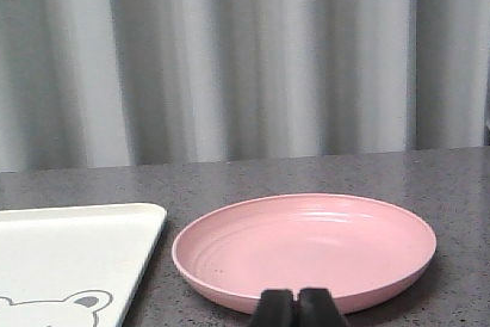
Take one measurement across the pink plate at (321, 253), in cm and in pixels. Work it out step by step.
Physical size ≈ 19.0 cm
Opposite edges: (172, 253), (433, 253)
Size in pixels = 433 - 172 = 261 px
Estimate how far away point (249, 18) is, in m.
0.76
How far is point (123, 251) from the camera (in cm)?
49.4
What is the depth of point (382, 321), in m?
0.39
